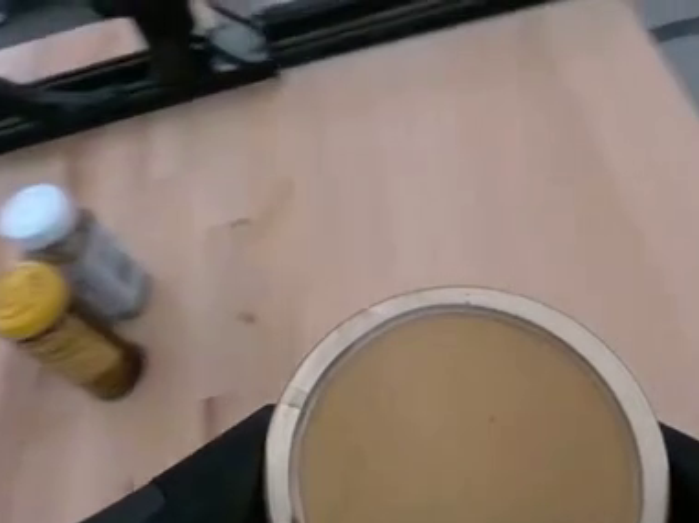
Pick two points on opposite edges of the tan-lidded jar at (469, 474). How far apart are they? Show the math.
Actual size ≈ 5.6 cm
Opposite edges: (266, 474), (666, 474)
Apparent size = 666 − 266 = 400 px
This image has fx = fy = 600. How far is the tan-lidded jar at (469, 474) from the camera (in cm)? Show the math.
Distance = focal length × actual size ÷ apparent size = 600 × 5.6 ÷ 400 = 8.4 cm
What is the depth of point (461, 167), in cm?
28.6
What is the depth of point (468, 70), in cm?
31.8
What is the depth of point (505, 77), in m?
0.31
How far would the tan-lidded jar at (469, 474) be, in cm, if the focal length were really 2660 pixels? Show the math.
Distance = focal length × actual size ÷ apparent size = 2660 × 5.6 ÷ 400 = 37.2 cm
